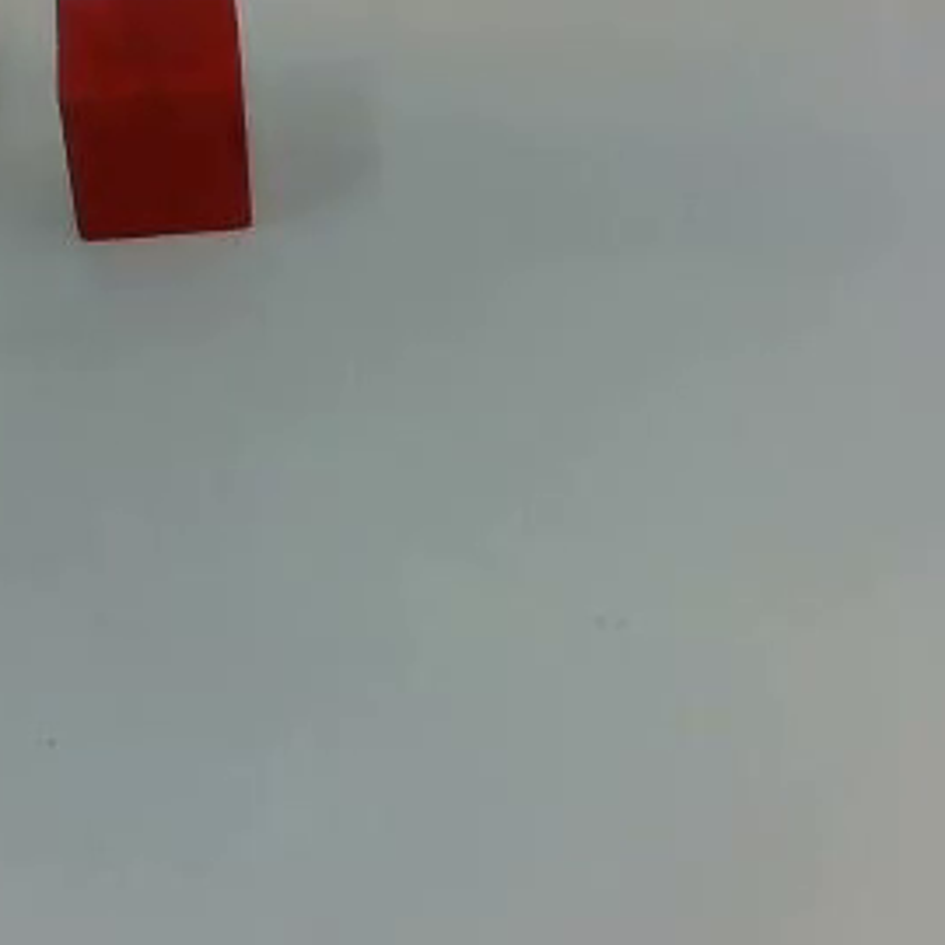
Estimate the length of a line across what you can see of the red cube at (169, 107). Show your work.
True size ≈ 4.6 cm
Edge pixels: (64, 115), (242, 102)
Size in pixels = √((242 − 64)² + (115 − 102)²) = 178 px
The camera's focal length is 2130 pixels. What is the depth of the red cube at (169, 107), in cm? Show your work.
Depth = focal length × true size / size in pixels = 2130 × 4.6 / 178 = 55.0 cm
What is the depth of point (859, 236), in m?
0.576
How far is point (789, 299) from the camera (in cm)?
56.1
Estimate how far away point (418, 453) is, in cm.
53.0
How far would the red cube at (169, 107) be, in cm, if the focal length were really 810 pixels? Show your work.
Depth = focal length × true size / size in pixels = 810 × 4.6 / 178 = 20.9 cm
